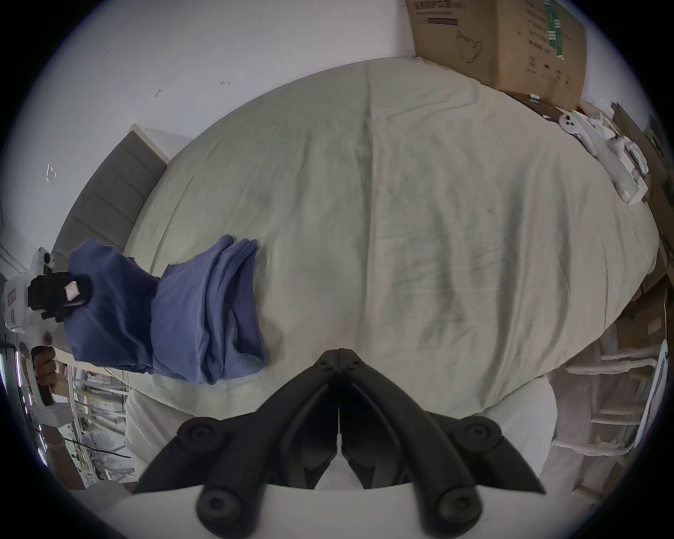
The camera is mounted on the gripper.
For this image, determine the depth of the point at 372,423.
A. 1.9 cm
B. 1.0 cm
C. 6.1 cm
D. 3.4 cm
C
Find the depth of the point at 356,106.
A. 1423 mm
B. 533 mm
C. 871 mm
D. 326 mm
D
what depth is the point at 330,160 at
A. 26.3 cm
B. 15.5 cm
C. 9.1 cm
A
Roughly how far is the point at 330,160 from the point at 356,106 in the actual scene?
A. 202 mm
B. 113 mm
A
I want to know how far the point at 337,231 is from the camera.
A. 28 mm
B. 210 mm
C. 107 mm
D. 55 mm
B
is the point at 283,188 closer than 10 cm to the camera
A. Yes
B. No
B
